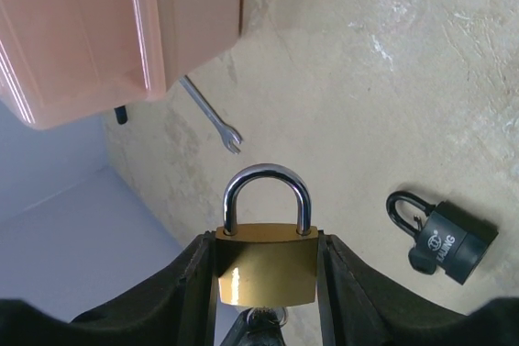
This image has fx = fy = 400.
### If the black padlock located at <455, 236> should be pushed away from the brass padlock located at <266, 251>, do the fingers go on its right or left side in the camera image? Return JSON.
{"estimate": "left"}

### If a tape measure were stretched from the silver shackle to the black padlock located at <455, 236>, which way would it unroll in the image, right or left? Return JSON.
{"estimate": "right"}

### If the black padlock located at <455, 236> gets picked up only if it is not closer to the camera than the silver shackle, does the black padlock located at <455, 236> get picked up? Return JSON.
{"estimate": "yes"}

### Should the photographer's focus distance for the brass padlock located at <266, 251> be set farther or nearer compared with that for the black padlock located at <455, 236>? Return JSON.
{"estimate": "nearer"}

